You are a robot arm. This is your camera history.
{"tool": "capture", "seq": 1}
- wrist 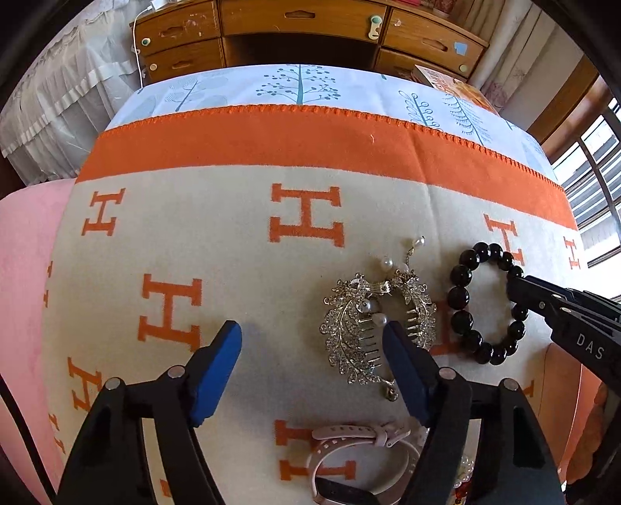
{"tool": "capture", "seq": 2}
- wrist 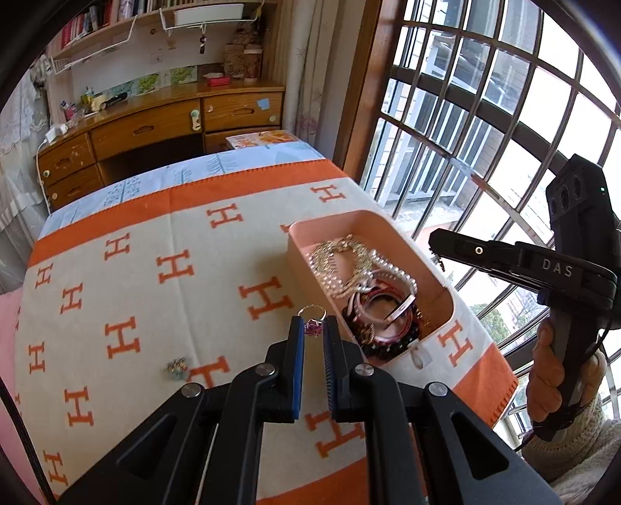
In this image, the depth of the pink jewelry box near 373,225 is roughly thirty-one centimetres.
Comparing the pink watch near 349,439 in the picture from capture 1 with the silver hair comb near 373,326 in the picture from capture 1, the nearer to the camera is the pink watch.
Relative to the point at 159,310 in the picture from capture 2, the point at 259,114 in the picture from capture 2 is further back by sixty-two centimetres.
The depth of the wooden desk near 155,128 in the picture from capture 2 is sixty-eight centimetres.
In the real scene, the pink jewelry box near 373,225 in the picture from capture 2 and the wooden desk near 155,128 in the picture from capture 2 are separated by ninety-two centimetres, point to point.
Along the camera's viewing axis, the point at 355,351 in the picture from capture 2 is nine centimetres out.
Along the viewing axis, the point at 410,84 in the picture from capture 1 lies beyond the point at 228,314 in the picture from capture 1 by nine centimetres.
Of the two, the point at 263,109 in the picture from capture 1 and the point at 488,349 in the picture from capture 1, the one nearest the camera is the point at 488,349 in the picture from capture 1.
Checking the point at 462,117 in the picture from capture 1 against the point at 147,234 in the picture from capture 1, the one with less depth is the point at 147,234 in the picture from capture 1.
